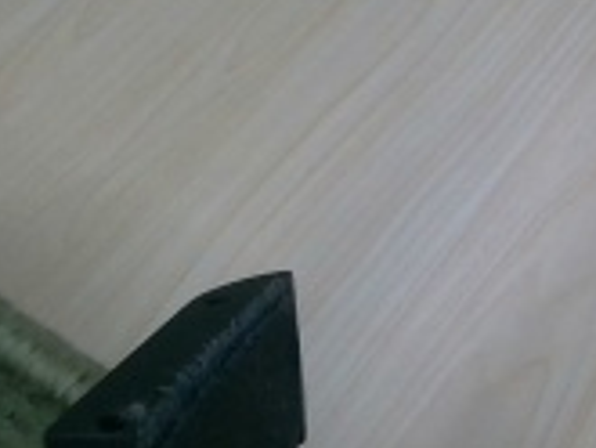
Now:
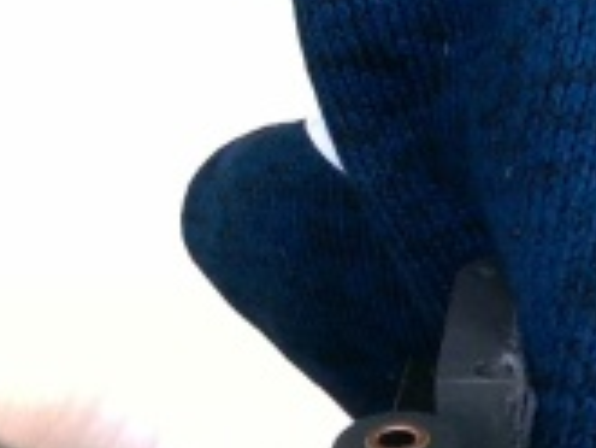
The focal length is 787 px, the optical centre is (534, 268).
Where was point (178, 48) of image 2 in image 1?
out of view
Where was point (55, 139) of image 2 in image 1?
[112, 2]
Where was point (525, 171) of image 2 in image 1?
out of view
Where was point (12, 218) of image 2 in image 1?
[50, 70]
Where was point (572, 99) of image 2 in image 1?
out of view
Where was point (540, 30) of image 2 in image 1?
out of view
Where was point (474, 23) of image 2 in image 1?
out of view
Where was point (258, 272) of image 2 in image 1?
out of view
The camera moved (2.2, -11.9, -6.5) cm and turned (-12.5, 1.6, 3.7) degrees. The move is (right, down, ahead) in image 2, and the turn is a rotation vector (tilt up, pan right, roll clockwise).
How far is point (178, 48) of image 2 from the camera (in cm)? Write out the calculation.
Match in image 1: out of view, so can't triangulate
Depth by eye ~ 39.5 cm
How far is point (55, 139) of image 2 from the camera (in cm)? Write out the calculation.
Match in image 1: (112, 2)
Lens distortion: small
Without the rotation = (112, 2) rotated by (12.5, -1.6, -3.7) degrees = (13, -181)
Disparity in y = -181 - 139 = -320 px
Pixels from centre = -181 - 268 = -449 px
Depth = (focal length * move down - pixels from centre * move ahead) / disparity = (787 * (-11.9) - (-449) * (-6.5)) / (-320) = (-9365.3 - 2918.5) / (-320) = -12283.8 / (-320) = 38.4 cm
